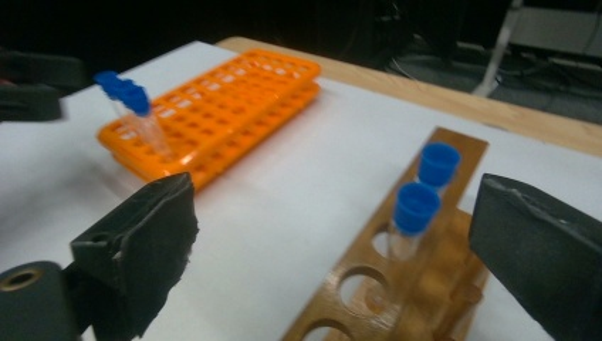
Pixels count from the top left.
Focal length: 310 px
> How much is the width of the blue cap at x=419, y=202?
0.6 inches.
> Please tell me the depth of the blue cap at x=419, y=202 as seen from the camera.
4.7 inches.
